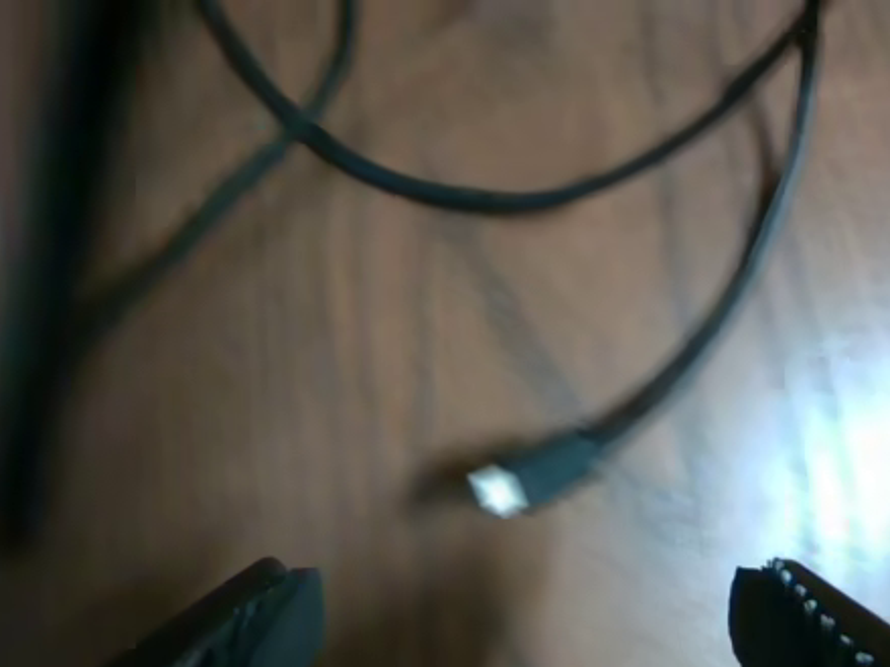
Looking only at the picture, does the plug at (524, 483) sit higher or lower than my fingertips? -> Higher
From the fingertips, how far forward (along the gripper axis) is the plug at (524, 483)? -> 57 millimeters
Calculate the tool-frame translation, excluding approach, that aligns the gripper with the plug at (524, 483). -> Left: 1 millimeter, down: 21 millimeters
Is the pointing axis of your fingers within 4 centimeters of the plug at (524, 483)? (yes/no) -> Yes
